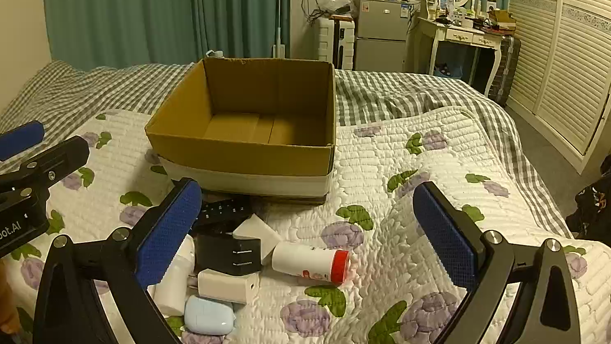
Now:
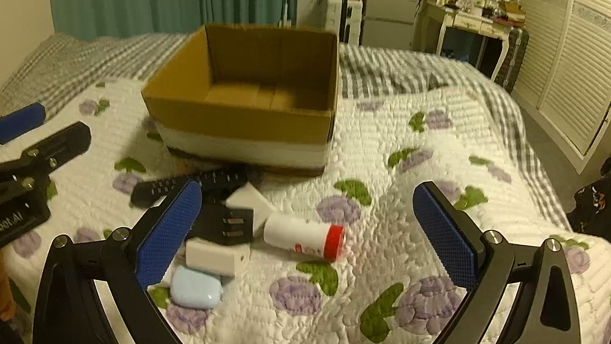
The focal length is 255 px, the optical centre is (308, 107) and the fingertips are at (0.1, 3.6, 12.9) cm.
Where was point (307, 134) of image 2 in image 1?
[309, 166]
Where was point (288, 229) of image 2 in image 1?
[295, 257]
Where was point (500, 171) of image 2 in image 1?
[497, 186]
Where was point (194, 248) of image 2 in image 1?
[205, 279]
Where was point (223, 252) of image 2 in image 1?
[234, 281]
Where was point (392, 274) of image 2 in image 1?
[396, 293]
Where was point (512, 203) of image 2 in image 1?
[509, 216]
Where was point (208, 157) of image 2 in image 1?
[213, 189]
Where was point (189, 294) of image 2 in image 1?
[203, 321]
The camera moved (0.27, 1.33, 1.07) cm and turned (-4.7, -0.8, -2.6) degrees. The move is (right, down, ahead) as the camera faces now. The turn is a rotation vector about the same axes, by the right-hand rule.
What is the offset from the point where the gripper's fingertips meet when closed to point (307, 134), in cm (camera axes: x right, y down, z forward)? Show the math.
Match in image 1: (309, 166)
Lens distortion: too large to triangulate
Depth by eye ≈ 25.3 cm
Right of the camera = (x - centre x) * depth / focal length = (307 - 308) * 25.3 / 255 = -0.1 cm
Down from the camera = (y - centre y) * depth / focal length = (134 - 107) * 25.3 / 255 = 2.7 cm
From the fingertips = (right, down, depth) - fingertips = (-0.1, 2.7, 25.3) - (0.1, 3.6, 12.9) = (-0.2, -0.9, 12.4) cm
Between the fingers? no
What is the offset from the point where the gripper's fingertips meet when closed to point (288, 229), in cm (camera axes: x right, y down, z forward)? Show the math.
Match in image 1: (295, 257)
Lens distortion: too large to triangulate
Depth by eye ≈ 22.3 cm
Right of the camera ≈ -2.0 cm
Down from the camera ≈ 11.7 cm
From the fingertips = (right, down, depth) - fingertips = (-2.0, 11.7, 22.3) - (0.1, 3.6, 12.9) = (-2.1, 8.1, 9.4) cm
Between the fingers? no
